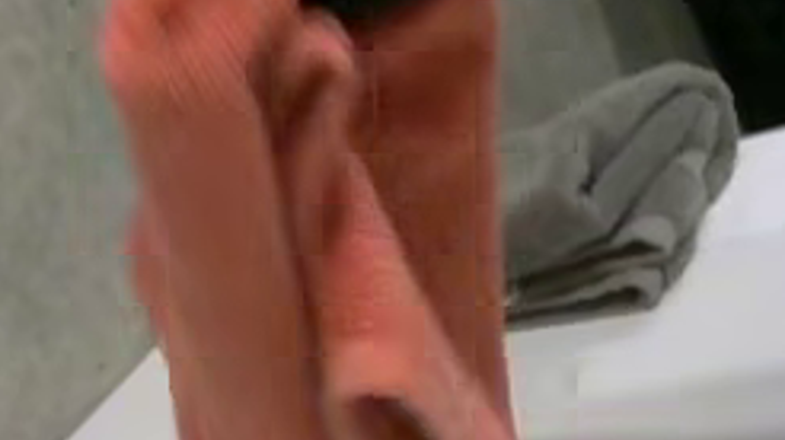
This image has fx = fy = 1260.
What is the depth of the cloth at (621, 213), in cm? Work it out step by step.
Real size ≈ 11.7 cm
Opposite edges: (617, 85), (624, 309)
Size in pixels = sqrt((624 - 617)^2 + (309 - 85)^2) = 224 px
Distance = focal length * real size / size in pixels = 1260 * 11.7 / 224 = 65.8 cm
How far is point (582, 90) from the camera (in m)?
1.611
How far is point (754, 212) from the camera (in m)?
0.648
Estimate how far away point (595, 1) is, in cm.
170.4
